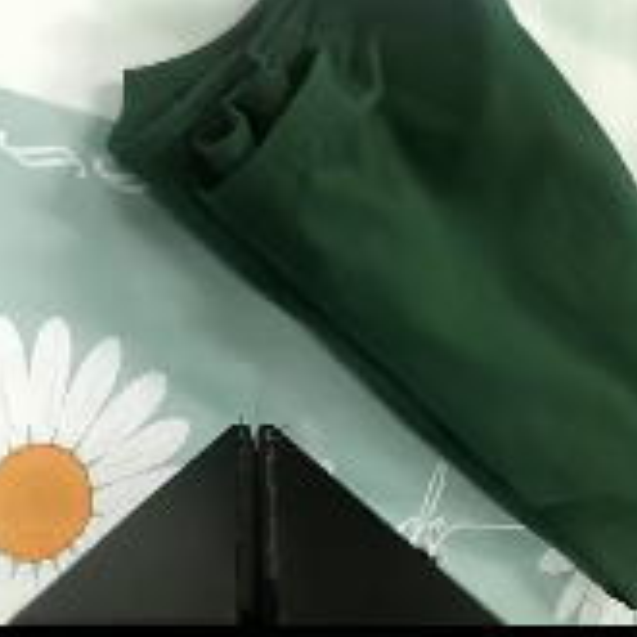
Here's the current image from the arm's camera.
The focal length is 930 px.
**In this picture, how far from the camera is point column 534, row 592?
A. 5 centimeters
B. 10 centimeters
C. 21 centimeters
D. 45 centimeters**
D. 45 centimeters

**Tell me the distance from the camera to point column 167, row 63.
A. 70 centimeters
B. 34 centimeters
C. 16 centimeters**
B. 34 centimeters

**From this vantage point, how far off is point column 303, row 434?
A. 21 centimeters
B. 36 centimeters**
B. 36 centimeters

**Which is farther from the spot the photo was taken from, point column 59, row 465 or point column 422, row 13?
A. point column 59, row 465
B. point column 422, row 13**
B. point column 422, row 13

**what depth is point column 600, row 480 at
A. 70 centimeters
B. 42 centimeters**
B. 42 centimeters

**How far into the scene is point column 272, row 403, counting from the camera?
A. 21 centimeters
B. 36 centimeters**
B. 36 centimeters

